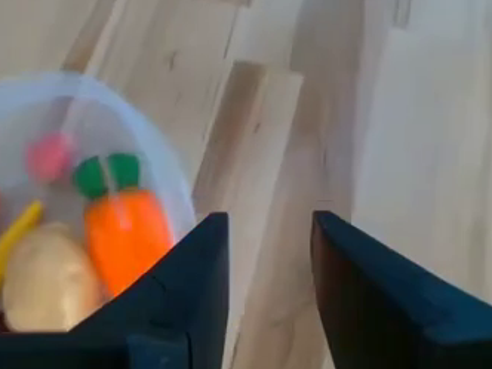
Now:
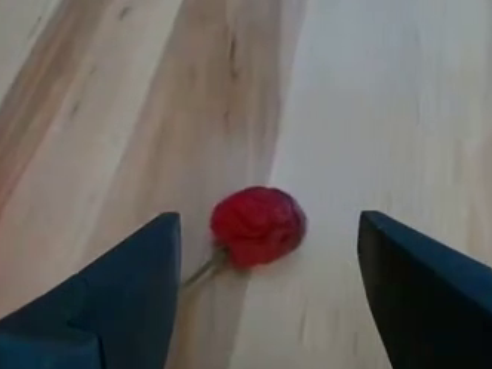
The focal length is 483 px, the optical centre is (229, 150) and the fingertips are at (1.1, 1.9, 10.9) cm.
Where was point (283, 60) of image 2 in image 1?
[355, 166]
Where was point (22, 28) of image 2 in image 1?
[196, 140]
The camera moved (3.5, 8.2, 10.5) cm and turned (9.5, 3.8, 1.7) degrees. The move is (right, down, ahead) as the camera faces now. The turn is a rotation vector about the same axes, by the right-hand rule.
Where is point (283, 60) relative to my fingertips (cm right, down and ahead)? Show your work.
In image 1: (355, 166)
Lens distortion: small
Without the rotation = (355, 166) rotated by (-9.5, -3.8, -1.7) degrees = (325, 243)
Parallax in y = 243 - 60 = 183 px
Pixels from centre = 243 - 150 = 93 px
Depth = (focal length × move down - pixels from centre × move ahead) / parallax = (483 × 8.2 - 93 × 10.5) / 183 = (3960.6 - 976.5) / 183 = 2984.1 / 183 = 16.3 cm
Right of the camera = (x - centre x) × depth / focal length = (283 - 229) × 16.3 / 483 = 1.8 cm
Down from the camera = (y - centre y) × depth / focal length = (60 - 150) × 16.3 / 483 = -3.0 cm
From the fingertips = (right, down, depth) - fingertips = (1.8, -3.0, 16.3) - (1.1, 1.9, 10.9) = (0.7, -4.9, 5.4) cm
Between the fingers? no
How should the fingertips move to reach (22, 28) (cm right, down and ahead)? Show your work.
In image 1: (196, 140)
Lens distortion: small
Without the rotation = (196, 140) rotated by (-9.5, -3.8, -1.7) degrees = (164, 222)
Parallax in y = 222 - 28 = 194 px
Pixels from centre = 222 - 150 = 72 px
Depth = (focal length × move down - pixels from centre × move ahead) / parallax = (483 × 8.2 - 72 × 10.5) / 194 = (3960.6 - 756) / 194 = 3204.6 / 194 = 16.5 cm
Right of the camera = (x - centre x) × depth / focal length = (22 - 229) × 16.5 / 483 = -7.1 cm
Down from the camera = (y - centre y) × depth / focal length = (28 - 150) × 16.5 / 483 = -4.2 cm
From the fingertips = (right, down, depth) - fingertips = (-7.1, -4.2, 16.5) - (1.1, 1.9, 10.9) = (-8.2, -6.1, 5.6) cm
Between the fingers? no
